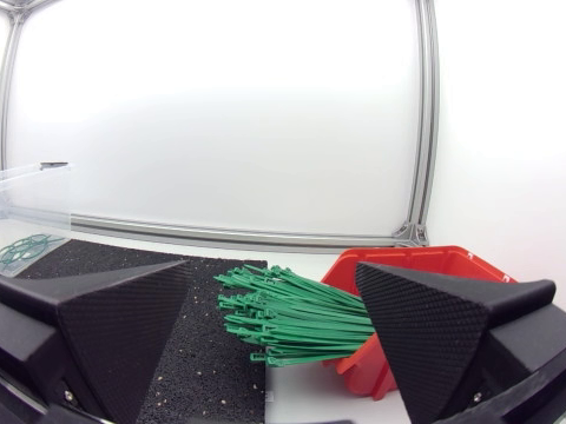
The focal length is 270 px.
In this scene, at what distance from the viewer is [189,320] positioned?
1.054ft

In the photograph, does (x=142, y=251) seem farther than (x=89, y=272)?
Yes

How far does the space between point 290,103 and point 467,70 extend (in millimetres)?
409

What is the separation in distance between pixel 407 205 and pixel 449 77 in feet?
1.121

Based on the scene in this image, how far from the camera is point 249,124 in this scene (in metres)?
0.578

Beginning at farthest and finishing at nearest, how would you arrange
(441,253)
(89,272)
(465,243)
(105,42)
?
(105,42) → (465,243) → (89,272) → (441,253)

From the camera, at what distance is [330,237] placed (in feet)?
2.039

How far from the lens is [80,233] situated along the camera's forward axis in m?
0.565

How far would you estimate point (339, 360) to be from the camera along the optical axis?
0.214 m

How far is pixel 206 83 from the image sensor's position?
0.547 metres

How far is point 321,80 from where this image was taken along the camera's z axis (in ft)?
1.825

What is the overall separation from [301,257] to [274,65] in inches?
17.28

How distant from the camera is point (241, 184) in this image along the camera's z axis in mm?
613

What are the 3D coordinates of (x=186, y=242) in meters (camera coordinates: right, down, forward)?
(-0.223, 0.072, 0.596)

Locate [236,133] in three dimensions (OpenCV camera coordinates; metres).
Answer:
(-0.105, -0.177, 0.582)

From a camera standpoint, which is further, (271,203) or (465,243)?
(271,203)

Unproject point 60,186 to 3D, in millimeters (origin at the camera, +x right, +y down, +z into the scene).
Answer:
(-475, -47, 427)

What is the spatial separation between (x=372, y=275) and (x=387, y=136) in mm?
585

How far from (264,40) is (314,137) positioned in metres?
0.259

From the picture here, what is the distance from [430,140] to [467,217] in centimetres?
21.5

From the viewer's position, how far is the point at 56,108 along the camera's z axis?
1.733 ft

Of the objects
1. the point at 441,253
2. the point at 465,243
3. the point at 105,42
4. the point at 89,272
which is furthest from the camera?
the point at 105,42
